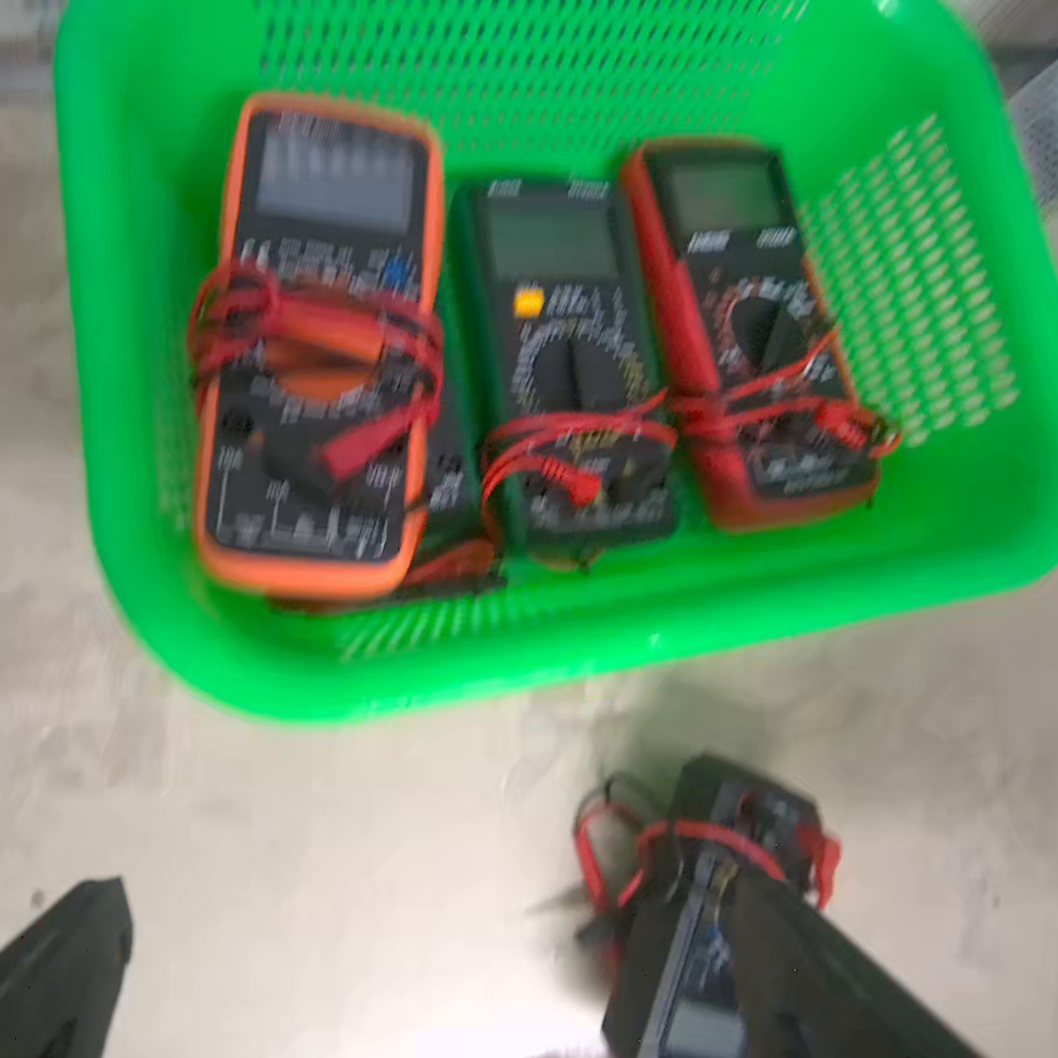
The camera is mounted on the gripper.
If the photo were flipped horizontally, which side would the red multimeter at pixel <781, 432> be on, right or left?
Left.
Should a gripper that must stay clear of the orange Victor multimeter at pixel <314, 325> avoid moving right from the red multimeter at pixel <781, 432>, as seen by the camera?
No.
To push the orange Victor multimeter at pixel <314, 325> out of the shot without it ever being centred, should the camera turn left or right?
Right.
